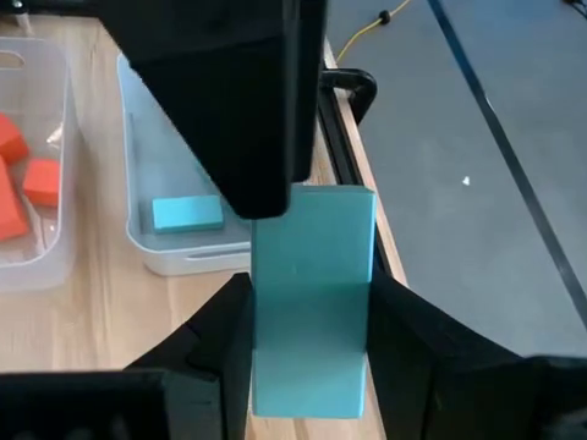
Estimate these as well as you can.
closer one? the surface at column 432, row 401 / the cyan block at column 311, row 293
the surface at column 432, row 401
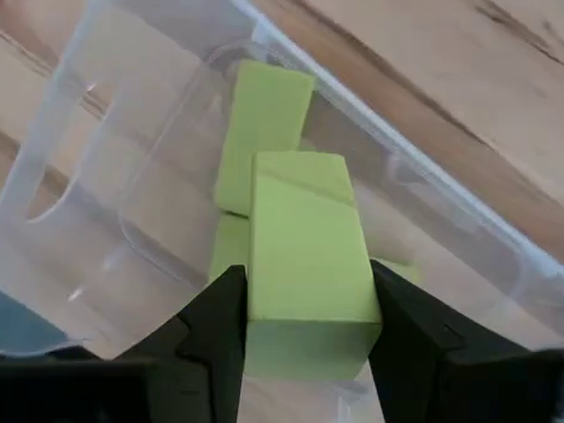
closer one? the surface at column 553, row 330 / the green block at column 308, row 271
the green block at column 308, row 271
